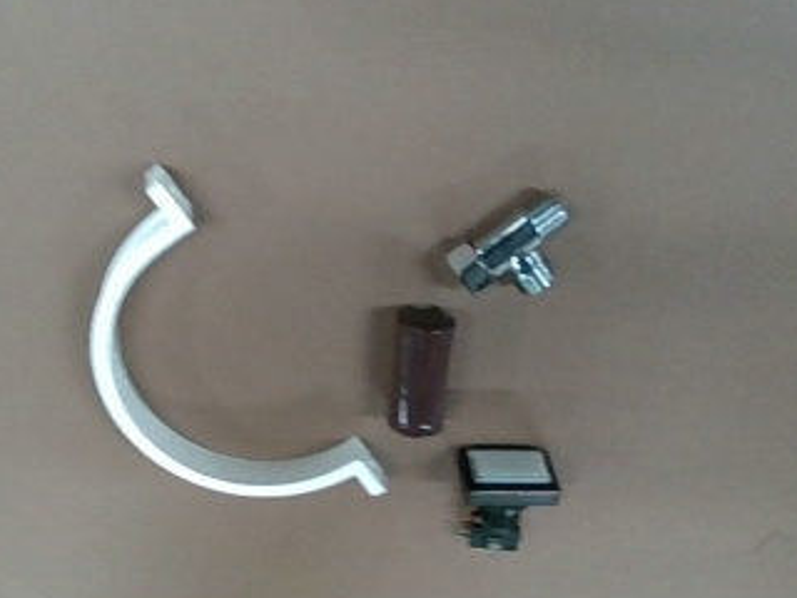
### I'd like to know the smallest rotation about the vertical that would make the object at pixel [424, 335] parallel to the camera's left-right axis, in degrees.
85 degrees.

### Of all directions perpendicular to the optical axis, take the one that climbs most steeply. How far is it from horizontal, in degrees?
25 degrees.

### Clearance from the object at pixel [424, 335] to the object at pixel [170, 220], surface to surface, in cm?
1.9 cm.

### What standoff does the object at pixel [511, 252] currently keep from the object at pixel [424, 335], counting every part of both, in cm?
1.7 cm.

